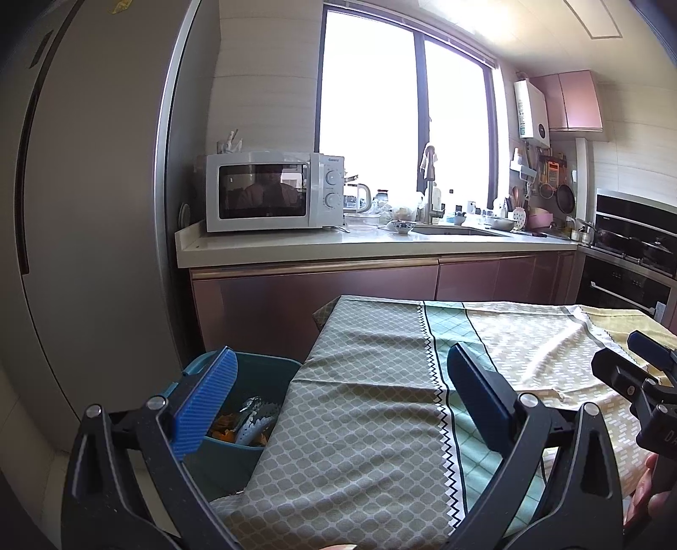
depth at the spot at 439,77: 134.0 cm.
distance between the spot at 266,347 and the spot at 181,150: 60.9 cm.
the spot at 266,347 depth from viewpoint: 68.1 cm.
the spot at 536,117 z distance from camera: 137.4 cm.
